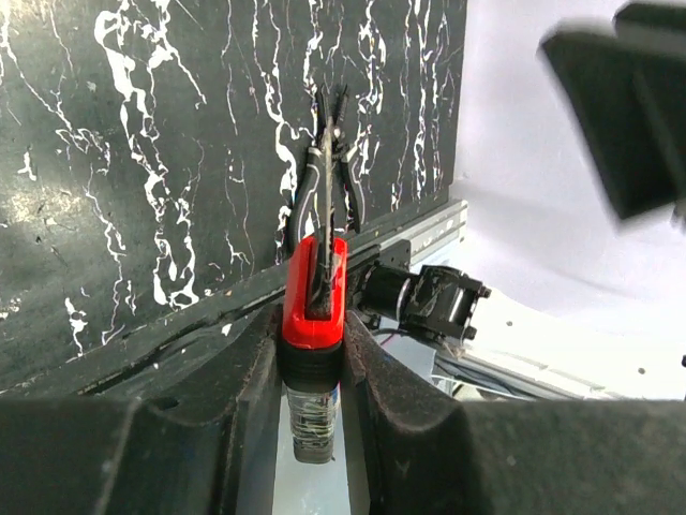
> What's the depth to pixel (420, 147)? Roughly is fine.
25 inches
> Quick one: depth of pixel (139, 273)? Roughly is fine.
13 inches
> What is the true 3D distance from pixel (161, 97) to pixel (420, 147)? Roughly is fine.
16 inches
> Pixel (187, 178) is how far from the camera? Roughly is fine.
14 inches
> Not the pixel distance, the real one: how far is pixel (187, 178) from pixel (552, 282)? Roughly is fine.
24 inches
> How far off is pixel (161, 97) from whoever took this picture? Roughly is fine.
12 inches
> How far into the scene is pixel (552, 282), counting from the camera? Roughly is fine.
29 inches
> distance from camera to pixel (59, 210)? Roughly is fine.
11 inches
